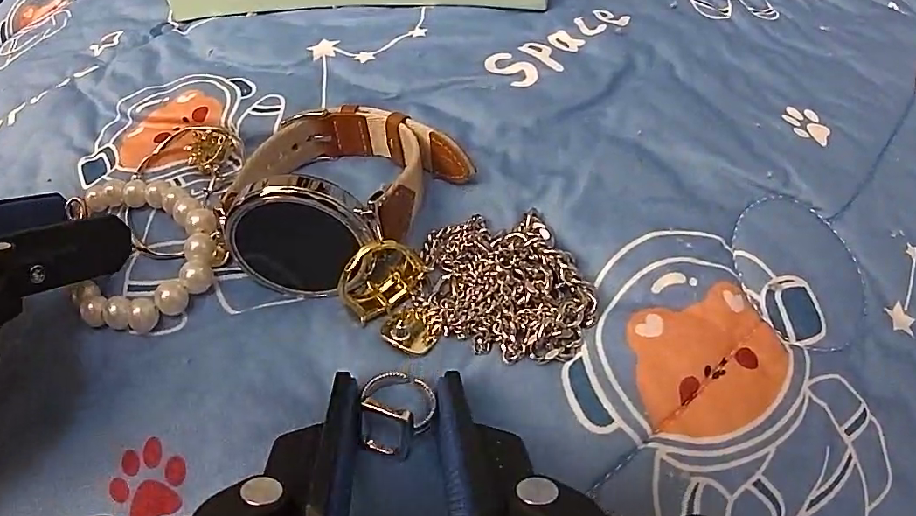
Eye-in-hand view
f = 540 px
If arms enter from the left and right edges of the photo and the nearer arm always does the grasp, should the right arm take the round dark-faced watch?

no

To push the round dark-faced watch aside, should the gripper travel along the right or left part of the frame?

left

